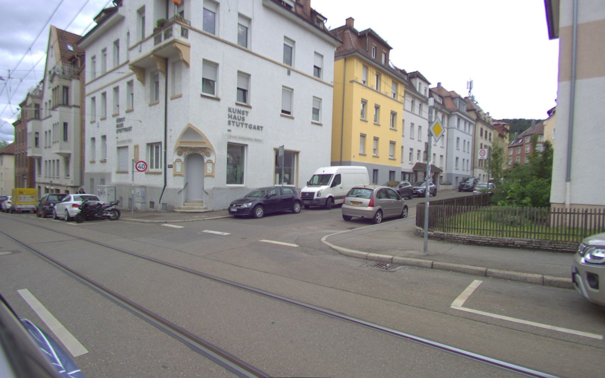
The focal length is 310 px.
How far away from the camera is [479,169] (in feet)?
194

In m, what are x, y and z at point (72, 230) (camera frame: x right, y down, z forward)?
(-9.02, 1.67, 12.55)

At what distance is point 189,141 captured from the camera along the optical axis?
16.6 meters

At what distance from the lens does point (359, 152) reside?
91.7 ft

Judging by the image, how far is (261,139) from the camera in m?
19.5

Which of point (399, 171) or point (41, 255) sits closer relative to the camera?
point (41, 255)

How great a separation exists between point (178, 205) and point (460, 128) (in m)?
46.8

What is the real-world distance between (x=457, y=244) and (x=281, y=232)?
539cm

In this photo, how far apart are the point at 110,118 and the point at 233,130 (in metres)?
11.3

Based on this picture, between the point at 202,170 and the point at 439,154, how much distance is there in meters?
38.7

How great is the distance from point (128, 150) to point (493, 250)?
21.7 metres

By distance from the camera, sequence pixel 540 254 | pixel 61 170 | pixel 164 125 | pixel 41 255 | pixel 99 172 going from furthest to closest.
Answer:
pixel 61 170
pixel 99 172
pixel 164 125
pixel 41 255
pixel 540 254

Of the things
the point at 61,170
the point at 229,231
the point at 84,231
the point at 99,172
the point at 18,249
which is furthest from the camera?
the point at 61,170

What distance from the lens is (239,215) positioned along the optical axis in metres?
14.7

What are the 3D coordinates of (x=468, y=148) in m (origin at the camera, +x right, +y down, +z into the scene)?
(29.18, -6.56, 53.81)

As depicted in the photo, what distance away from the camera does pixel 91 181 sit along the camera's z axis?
25.7 m

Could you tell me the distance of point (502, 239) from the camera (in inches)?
283

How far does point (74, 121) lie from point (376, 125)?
28016mm

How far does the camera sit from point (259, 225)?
1265 centimetres

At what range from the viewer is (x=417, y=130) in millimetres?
39721

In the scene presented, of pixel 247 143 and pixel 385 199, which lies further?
pixel 247 143

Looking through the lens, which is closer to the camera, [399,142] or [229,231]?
[229,231]

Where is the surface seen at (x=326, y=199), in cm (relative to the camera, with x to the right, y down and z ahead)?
(170, 63, 1826)
